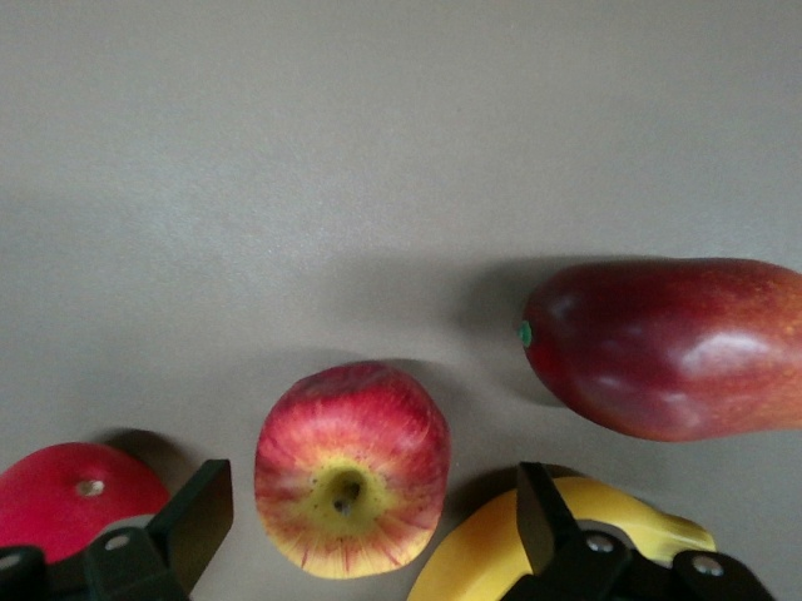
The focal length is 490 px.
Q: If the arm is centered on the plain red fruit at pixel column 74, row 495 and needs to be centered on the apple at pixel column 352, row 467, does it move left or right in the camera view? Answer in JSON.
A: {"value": "right"}
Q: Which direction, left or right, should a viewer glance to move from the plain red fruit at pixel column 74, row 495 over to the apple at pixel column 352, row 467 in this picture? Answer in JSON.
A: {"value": "right"}
